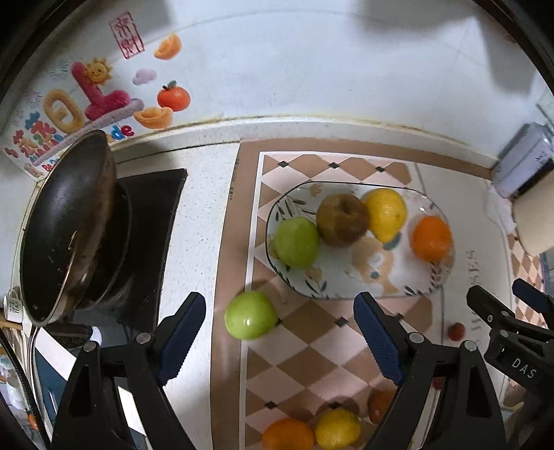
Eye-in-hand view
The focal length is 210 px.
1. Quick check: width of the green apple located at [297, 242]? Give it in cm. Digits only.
4.9
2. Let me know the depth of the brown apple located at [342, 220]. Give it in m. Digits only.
0.230
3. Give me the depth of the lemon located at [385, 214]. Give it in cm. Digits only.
22.9
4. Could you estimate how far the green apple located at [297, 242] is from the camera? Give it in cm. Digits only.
22.9
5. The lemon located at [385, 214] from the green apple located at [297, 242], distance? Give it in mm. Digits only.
111
